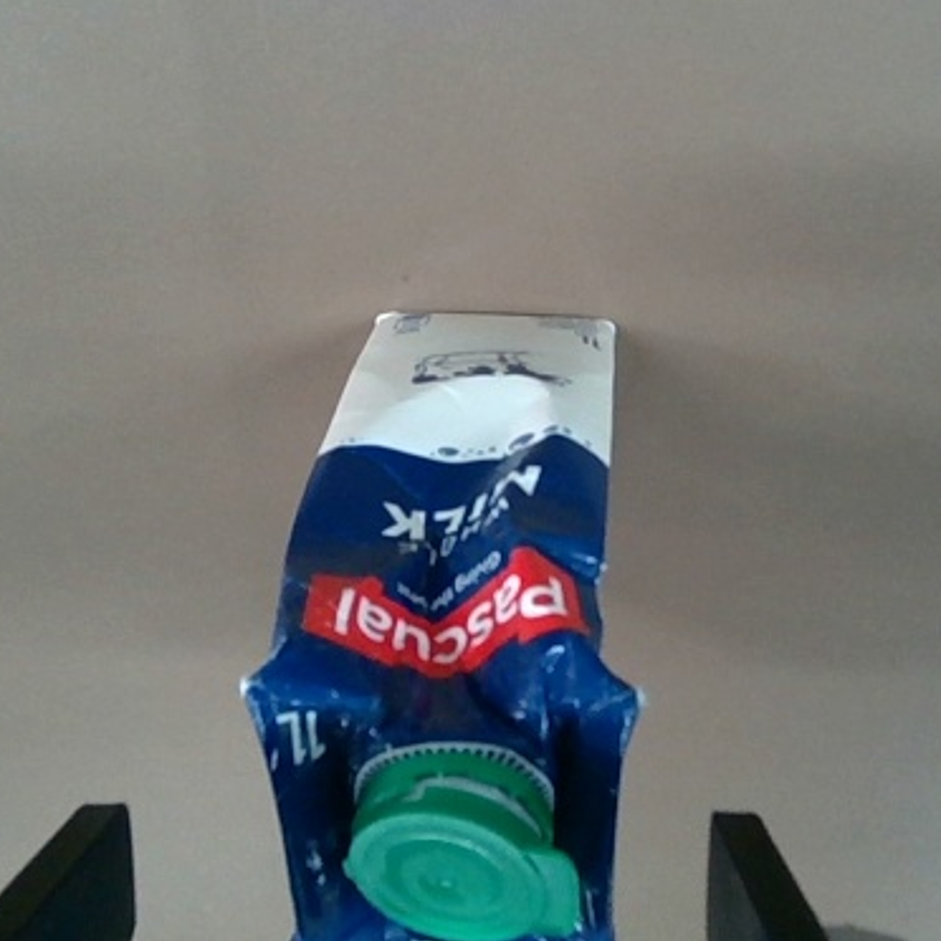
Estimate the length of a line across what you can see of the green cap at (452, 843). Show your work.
Real span ≈ 2.8 cm
Edge pixels: (352, 843), (550, 843)
Span in pixels = 550 - 352 = 198 px
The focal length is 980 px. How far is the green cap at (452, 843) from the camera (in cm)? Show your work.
Depth = focal length * real span / span in pixels = 980 * 2.8 / 198 = 13.9 cm
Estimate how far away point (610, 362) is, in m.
0.270
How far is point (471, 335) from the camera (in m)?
0.277
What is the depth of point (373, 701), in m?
0.147
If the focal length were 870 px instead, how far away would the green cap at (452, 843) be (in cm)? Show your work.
Depth = focal length * real span / span in pixels = 870 * 2.8 / 198 = 12.3 cm
